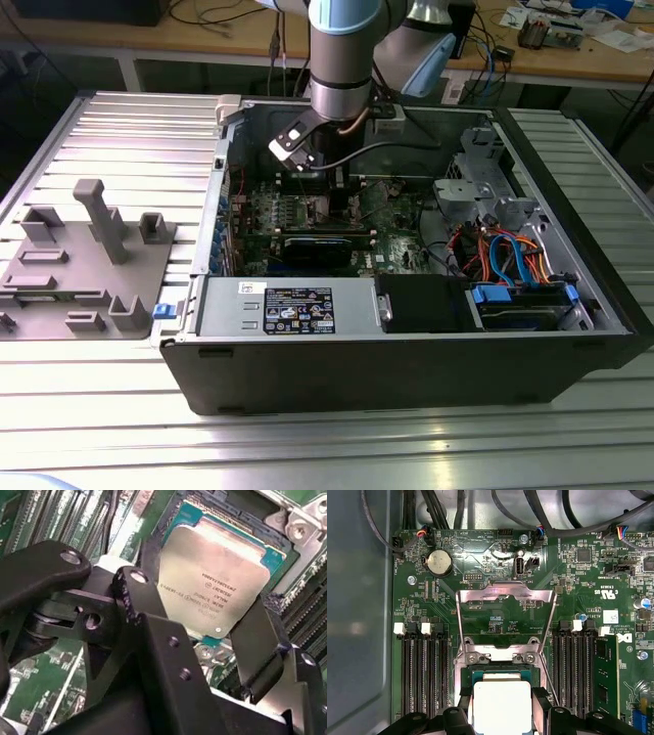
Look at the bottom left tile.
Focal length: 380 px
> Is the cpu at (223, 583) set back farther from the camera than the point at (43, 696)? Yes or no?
No
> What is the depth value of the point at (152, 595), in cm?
Roughly 10.6 cm
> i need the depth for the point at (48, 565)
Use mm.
Roughly 96 mm
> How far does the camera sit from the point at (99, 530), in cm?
Roughly 15.3 cm
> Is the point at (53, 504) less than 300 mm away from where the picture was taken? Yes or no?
Yes
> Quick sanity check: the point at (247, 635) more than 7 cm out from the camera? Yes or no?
Yes
